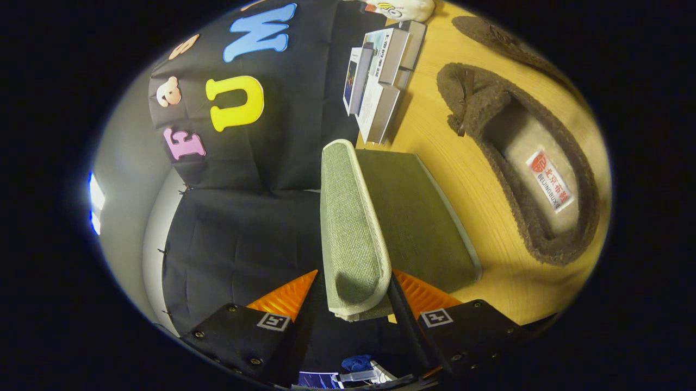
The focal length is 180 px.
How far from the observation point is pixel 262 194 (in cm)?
103.9

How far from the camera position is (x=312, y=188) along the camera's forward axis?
3.848ft

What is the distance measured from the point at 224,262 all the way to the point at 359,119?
95.8 cm

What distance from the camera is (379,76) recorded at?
0.281 m

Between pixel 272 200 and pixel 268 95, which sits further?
pixel 272 200

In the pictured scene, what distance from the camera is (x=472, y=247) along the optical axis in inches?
7.61

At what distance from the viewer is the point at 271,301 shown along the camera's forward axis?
0.278 feet

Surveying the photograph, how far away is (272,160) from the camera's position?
0.932 m

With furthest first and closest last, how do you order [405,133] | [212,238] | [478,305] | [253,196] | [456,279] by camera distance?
[253,196], [212,238], [405,133], [456,279], [478,305]

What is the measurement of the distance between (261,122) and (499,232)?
968mm

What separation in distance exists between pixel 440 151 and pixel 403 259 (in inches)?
8.45

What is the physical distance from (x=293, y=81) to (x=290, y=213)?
80.9 cm

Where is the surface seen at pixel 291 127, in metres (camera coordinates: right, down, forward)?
(-0.301, -0.424, 0.772)

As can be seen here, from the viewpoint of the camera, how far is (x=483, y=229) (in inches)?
7.39

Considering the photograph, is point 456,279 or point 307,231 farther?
point 307,231

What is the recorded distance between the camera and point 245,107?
2.018 ft

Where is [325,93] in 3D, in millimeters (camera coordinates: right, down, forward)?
(-120, -545, 638)

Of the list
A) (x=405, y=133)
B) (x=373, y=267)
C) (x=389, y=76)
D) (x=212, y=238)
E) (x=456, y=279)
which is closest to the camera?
(x=373, y=267)

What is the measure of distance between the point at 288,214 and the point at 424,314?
3.337 feet

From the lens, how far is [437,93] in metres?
0.228

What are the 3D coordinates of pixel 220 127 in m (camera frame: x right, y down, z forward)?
(-0.695, -0.452, 0.663)

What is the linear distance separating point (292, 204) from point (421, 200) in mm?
931

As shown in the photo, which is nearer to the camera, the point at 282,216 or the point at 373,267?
the point at 373,267
